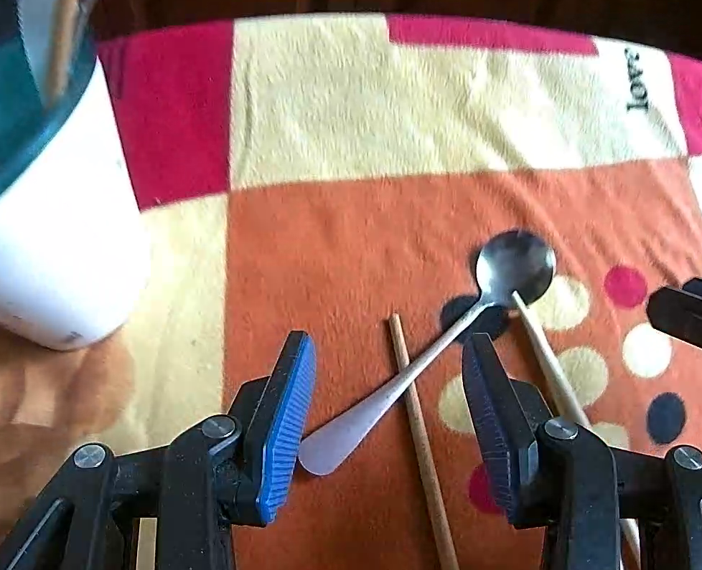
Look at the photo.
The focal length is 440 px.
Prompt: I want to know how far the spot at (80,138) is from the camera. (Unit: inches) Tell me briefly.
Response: The range from the camera to the spot at (80,138) is 4.6 in.

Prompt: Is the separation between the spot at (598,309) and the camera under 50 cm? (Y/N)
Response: Y

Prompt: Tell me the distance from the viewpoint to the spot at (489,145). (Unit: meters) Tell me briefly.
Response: From where the picture was taken, the spot at (489,145) is about 0.250 m away.

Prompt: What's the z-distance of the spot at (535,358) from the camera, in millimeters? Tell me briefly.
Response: Seen from the camera, the spot at (535,358) lies at a depth of 202 mm.

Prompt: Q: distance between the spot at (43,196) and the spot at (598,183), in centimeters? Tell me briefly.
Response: The estimated distance from the spot at (598,183) to the spot at (43,196) is 30.1 cm.

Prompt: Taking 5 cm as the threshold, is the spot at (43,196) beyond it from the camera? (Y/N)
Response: Y

